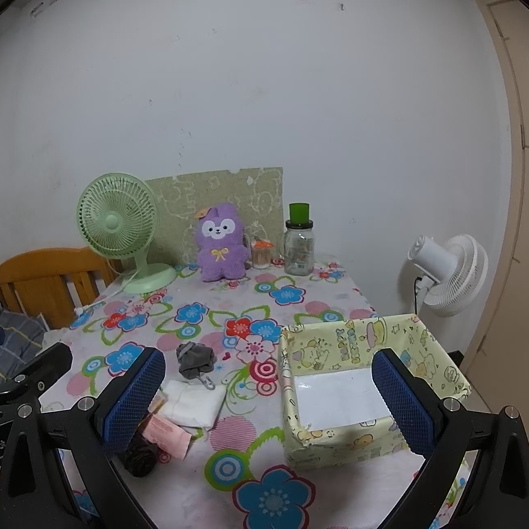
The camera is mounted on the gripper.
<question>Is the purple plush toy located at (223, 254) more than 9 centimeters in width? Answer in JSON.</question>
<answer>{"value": true}</answer>
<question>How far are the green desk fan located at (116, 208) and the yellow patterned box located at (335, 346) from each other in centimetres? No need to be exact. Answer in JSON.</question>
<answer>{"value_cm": 52}</answer>
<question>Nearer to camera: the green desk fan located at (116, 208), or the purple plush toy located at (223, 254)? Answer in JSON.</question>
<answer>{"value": "green desk fan"}</answer>
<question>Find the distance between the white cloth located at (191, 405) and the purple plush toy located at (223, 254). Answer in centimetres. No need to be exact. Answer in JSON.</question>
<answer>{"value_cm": 42}</answer>
